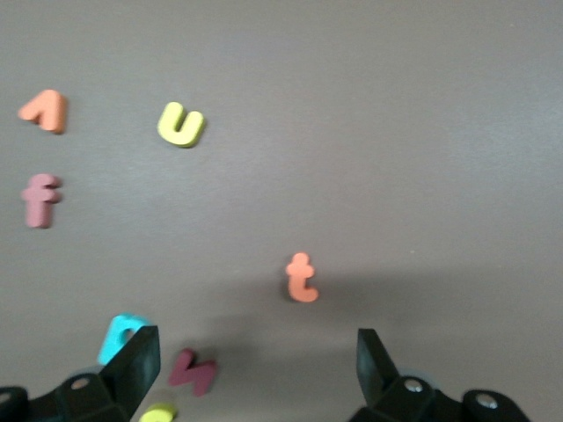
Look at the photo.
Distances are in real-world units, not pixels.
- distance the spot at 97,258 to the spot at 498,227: 26.6 cm.
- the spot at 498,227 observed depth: 22.8 cm.
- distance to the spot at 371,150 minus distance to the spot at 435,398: 12.6 cm.
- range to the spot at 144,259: 21.9 cm.
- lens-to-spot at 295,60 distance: 22.7 cm.
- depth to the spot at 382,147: 22.7 cm.
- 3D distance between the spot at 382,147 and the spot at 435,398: 16.2 cm.
